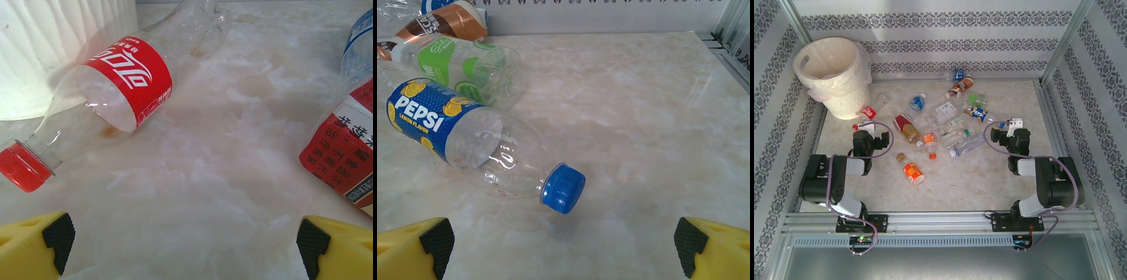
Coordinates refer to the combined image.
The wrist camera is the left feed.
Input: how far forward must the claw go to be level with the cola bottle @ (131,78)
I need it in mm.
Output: 93
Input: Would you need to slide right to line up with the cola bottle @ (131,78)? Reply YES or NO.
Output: NO
